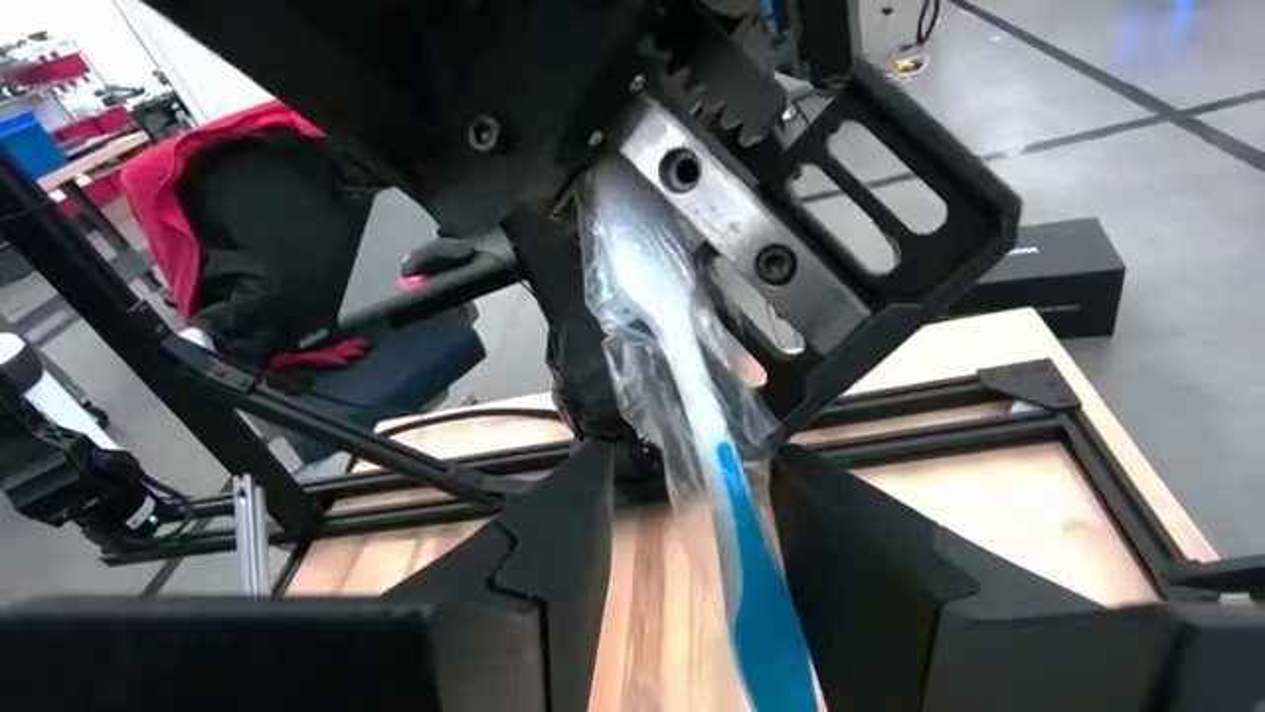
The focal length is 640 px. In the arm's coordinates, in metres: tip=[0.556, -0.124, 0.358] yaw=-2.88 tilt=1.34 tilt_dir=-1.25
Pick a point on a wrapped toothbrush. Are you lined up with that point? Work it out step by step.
Wrapped toothbrush: pixel (682, 424)
Where the gripper would land if lowered vertically: (694, 466)
Error right in the image ≈ 0.000 m
Error up in the image ≈ 0.001 m
Image right, in the arm's axes = (cos(yaw), sin(yaw)) = (cos(-2.88), sin(-2.88)) = (-0.966, -0.259)
Image up, in the arm's axes = (-sin(yaw), cos(yaw)) = (0.259, -0.966)
Move = error right × image right + error up × image up = 0.000 × (-0.966, -0.259) + 0.001 × (0.259, -0.966) = (0.000, -0.001) m
Target = tip + move = (0.556, -0.124) + (0.000, -0.001) = (0.556, -0.125) m
Length of the move = √(0.000² + (-0.001)²) = 0.001 m
Lined up (within 0.02 m)? 0.001 < 0.02, so yes
